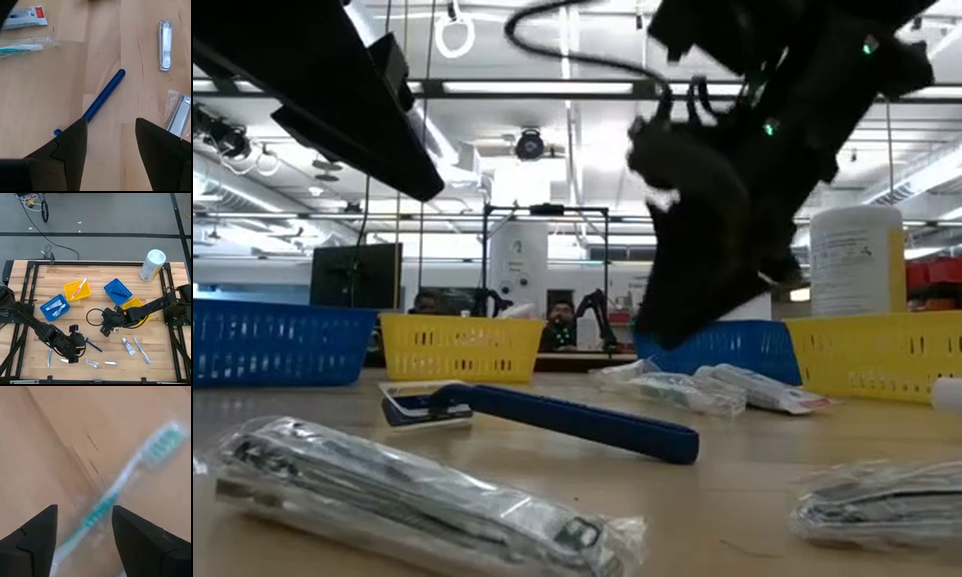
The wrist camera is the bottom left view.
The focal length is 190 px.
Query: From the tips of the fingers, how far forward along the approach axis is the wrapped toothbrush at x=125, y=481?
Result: 41 mm or so.
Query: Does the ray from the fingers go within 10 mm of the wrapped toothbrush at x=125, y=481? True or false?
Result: false
